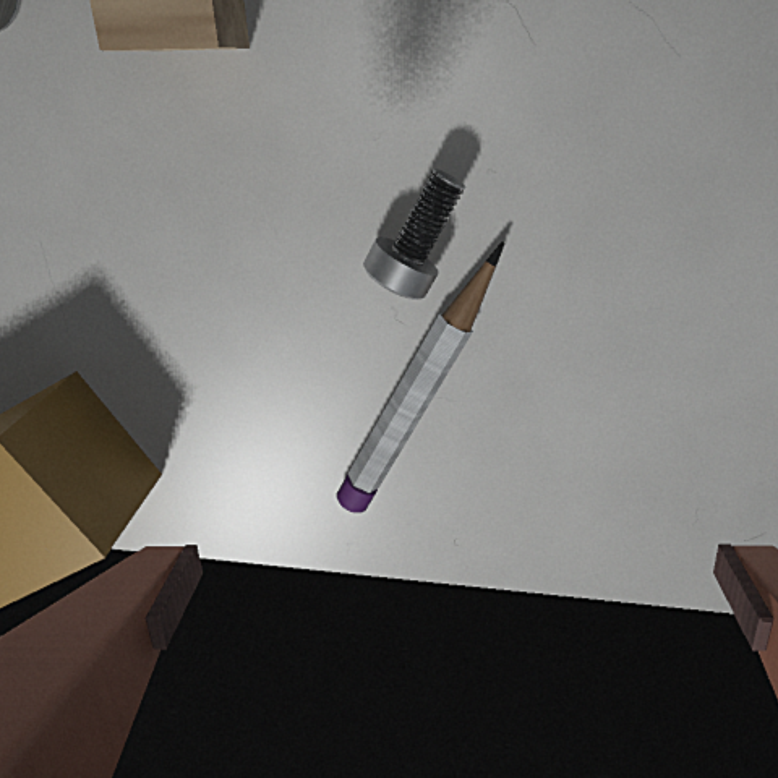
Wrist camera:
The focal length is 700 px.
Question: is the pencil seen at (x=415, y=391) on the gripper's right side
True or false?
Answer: false

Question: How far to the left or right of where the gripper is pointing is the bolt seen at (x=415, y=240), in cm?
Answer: Roughly 1.0 centimetres to the left.

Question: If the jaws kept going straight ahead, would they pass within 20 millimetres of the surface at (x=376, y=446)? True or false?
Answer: false

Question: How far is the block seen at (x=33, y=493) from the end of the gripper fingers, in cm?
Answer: Something like 12.5 centimetres.

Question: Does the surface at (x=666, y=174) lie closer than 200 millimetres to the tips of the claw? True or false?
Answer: true

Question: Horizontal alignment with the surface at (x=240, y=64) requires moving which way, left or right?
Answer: Left for the surface at (x=240, y=64).

